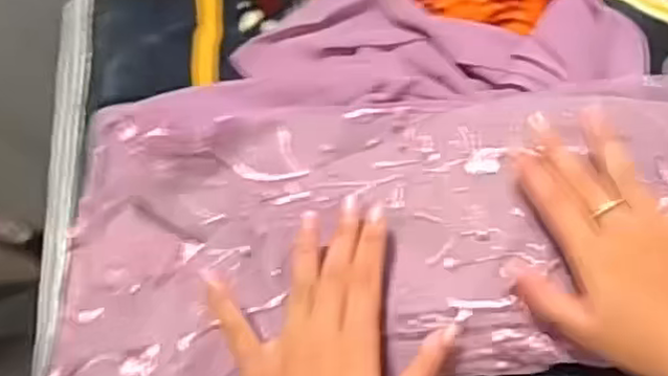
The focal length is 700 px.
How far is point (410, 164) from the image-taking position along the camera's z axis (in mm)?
442

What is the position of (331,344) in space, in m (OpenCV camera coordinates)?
(0.001, 0.082, 0.382)

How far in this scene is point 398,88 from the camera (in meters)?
0.489

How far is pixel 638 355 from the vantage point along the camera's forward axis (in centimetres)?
32.4

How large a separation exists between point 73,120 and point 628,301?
41.9 cm

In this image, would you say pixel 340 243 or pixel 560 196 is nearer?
pixel 560 196

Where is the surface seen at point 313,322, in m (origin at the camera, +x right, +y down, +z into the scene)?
(-0.008, 0.072, 0.392)

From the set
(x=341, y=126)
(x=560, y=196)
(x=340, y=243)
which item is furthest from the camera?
(x=341, y=126)

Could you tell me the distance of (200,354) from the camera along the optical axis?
1.432ft

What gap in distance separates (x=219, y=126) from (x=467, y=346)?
0.206m

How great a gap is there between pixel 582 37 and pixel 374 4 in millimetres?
156

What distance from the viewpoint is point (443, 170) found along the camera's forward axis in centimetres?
43.4

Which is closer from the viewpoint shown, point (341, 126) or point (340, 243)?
point (340, 243)

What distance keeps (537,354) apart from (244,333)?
0.164 m

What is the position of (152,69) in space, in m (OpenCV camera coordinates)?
(-0.125, -0.086, 0.561)

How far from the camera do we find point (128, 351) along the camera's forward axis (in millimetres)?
455

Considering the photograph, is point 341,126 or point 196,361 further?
point 341,126

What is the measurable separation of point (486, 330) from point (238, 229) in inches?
6.40

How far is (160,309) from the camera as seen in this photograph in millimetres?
462

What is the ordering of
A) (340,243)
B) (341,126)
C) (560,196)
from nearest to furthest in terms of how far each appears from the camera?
(560,196) < (340,243) < (341,126)

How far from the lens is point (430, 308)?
0.406 m

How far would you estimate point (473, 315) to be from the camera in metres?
0.394

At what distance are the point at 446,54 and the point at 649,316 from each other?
0.245 metres
